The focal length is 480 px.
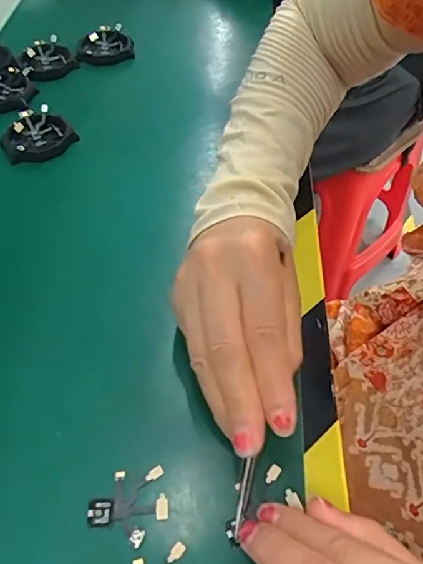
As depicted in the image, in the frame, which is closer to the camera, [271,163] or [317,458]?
[317,458]

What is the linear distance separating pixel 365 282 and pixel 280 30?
967mm

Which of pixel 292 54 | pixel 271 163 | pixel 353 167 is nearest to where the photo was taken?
pixel 271 163

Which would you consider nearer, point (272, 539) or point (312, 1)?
point (272, 539)

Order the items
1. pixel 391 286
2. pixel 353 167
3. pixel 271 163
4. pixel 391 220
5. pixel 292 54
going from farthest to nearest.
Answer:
pixel 391 220 → pixel 353 167 → pixel 391 286 → pixel 292 54 → pixel 271 163

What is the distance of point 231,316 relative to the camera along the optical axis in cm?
20.9

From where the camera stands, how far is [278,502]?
21.5cm

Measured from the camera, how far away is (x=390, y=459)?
34.8cm

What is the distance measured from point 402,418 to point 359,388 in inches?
1.57

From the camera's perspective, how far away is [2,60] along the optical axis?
1.409ft

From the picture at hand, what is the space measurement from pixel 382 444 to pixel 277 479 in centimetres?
15.9

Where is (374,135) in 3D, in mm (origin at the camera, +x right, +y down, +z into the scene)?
(278, -249, 822)

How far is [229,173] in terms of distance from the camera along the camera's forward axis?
29.2cm

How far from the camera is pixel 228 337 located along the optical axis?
0.208 m

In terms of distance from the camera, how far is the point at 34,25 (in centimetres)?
53.5

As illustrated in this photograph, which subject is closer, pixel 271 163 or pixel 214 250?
pixel 214 250

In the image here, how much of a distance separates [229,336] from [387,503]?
8.64 inches

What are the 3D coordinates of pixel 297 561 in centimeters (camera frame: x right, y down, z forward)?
(3.1, 10.1, 17.8)

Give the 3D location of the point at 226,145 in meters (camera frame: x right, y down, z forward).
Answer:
(0.010, -0.090, 0.314)

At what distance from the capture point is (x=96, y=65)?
435 mm

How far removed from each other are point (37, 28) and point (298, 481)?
551 millimetres

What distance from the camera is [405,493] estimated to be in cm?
33.6

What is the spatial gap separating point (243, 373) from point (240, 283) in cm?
3.9
